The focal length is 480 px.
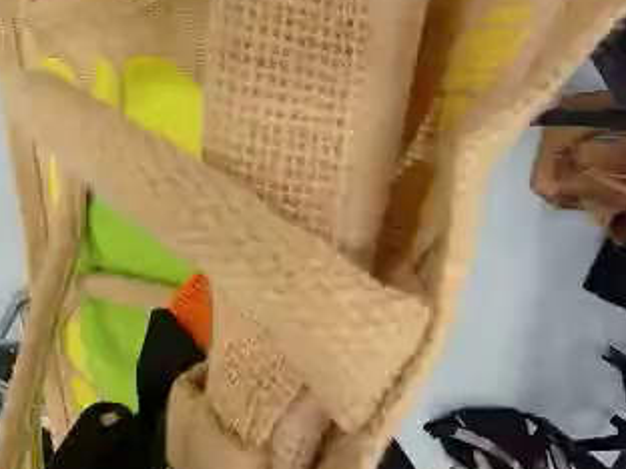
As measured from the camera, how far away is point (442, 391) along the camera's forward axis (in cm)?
169.9

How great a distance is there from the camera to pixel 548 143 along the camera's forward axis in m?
1.493

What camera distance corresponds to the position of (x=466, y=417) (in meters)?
1.724

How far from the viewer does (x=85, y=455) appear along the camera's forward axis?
10.8 centimetres

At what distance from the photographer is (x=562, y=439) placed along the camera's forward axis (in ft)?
5.899

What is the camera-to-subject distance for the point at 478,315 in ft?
5.415

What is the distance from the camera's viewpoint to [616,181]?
1.333 metres

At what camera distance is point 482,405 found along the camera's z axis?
70.04 inches

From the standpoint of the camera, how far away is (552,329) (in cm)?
177.4
